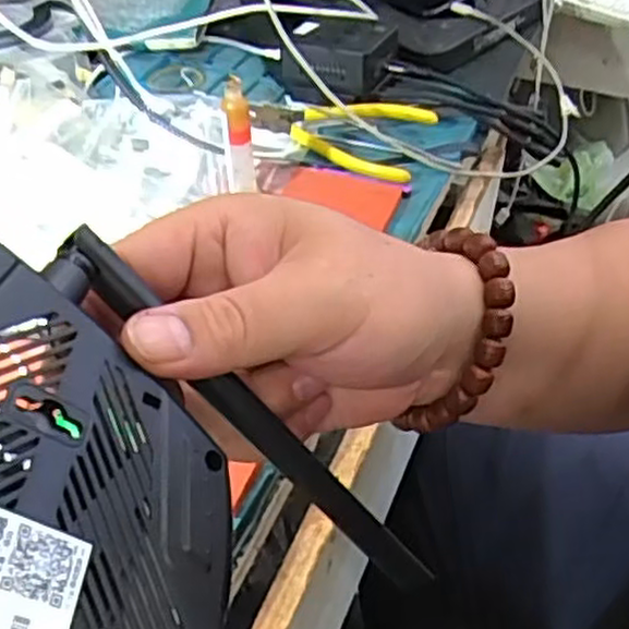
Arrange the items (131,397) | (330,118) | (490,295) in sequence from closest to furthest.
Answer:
(131,397) → (490,295) → (330,118)

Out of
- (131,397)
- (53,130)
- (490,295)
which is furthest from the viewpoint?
(53,130)

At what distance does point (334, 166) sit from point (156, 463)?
425 millimetres

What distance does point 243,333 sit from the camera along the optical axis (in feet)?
0.750

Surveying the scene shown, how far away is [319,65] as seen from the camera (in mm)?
634

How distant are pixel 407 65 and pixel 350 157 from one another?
109 millimetres

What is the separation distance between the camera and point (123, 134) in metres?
0.594

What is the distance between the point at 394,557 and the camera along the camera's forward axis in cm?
27.6

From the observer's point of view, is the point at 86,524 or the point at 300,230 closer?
the point at 86,524

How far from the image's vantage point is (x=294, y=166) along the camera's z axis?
1.956ft

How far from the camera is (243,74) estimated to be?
72.2 centimetres

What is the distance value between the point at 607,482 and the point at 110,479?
0.452m

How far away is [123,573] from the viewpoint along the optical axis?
19.0cm

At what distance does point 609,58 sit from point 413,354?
85.7cm

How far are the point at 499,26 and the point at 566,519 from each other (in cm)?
45.6

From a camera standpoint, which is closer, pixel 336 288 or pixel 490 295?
pixel 336 288

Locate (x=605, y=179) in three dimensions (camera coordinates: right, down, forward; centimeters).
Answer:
(56.6, -26.2, 153.8)

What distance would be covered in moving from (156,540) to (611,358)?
0.238 meters

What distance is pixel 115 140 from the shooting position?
587 millimetres

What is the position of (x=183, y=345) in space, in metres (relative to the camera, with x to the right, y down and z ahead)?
(-0.037, 0.009, 0.223)

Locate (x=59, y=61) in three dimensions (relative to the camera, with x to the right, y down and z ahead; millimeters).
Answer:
(-209, -207, 649)

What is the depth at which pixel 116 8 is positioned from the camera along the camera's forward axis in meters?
0.740

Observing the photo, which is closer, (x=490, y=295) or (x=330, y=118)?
(x=490, y=295)
